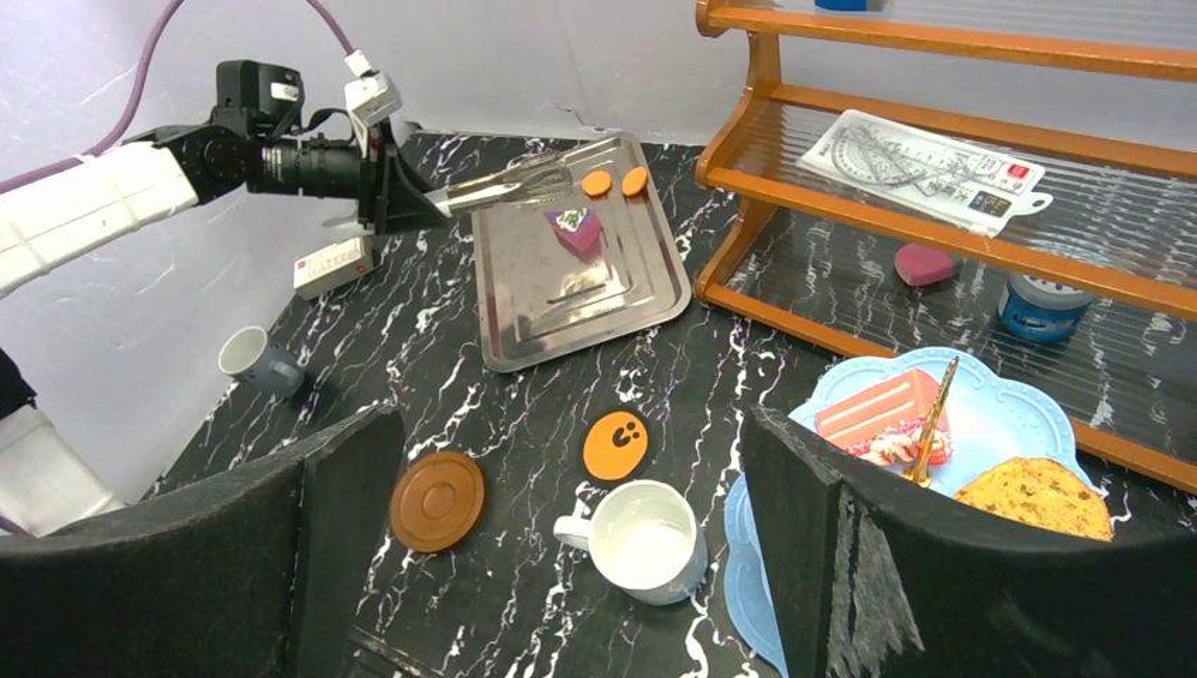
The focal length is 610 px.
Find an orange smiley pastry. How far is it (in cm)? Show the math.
Location: (617, 437)
Opposite edges: (583, 445), (648, 445)
Apparent size = 648 - 583 = 65 px
True size: about 6.8 cm
Depth = focal length * true size / apparent size = 610 * 6.8 / 65 = 63.8 cm
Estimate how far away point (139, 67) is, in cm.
71.0
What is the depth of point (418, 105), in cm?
103.8
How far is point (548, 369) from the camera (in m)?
0.711
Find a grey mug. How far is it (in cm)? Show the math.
Location: (256, 360)
Opposite edges: (251, 384), (274, 342)
Apparent size = sqrt((274 - 251)^2 + (384 - 342)^2) = 48 px
True size: about 6.2 cm
Depth = focal length * true size / apparent size = 610 * 6.2 / 48 = 78.8 cm
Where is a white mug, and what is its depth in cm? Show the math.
Location: (641, 537)
Opposite edges: (601, 501), (699, 582)
Apparent size = sqrt((699 - 601)^2 + (582 - 501)^2) = 127 px
True size: about 10.4 cm
Depth = focal length * true size / apparent size = 610 * 10.4 / 127 = 50.0 cm
